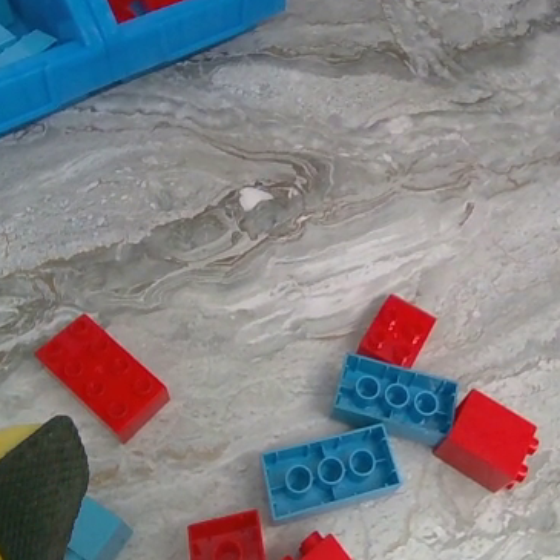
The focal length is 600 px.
**Question:** If the robot clears objects from right to left in the image, which does it pick first, the blue brick at pixel (332, 473) or the light blue lego at pixel (100, 534)?
**Answer:** the blue brick

**Question:** If you sort the blue brick at pixel (332, 473) and the light blue lego at pixel (100, 534) by x ascending, which is at index 0, the light blue lego at pixel (100, 534) or the blue brick at pixel (332, 473)?
**Answer:** the light blue lego

**Question:** Starting from the centre of the picture, which direction leads toward the red lego at pixel (120, 392), left or right?
**Answer:** left

**Question:** Were the red lego at pixel (120, 392) moved across to the gripper's other side, would it appear right of the gripper in the image?
**Answer:** yes

**Question:** Which is safer from a crop that removes the top part of the photo, the red lego at pixel (120, 392) or the light blue lego at pixel (100, 534)?
**Answer:** the light blue lego

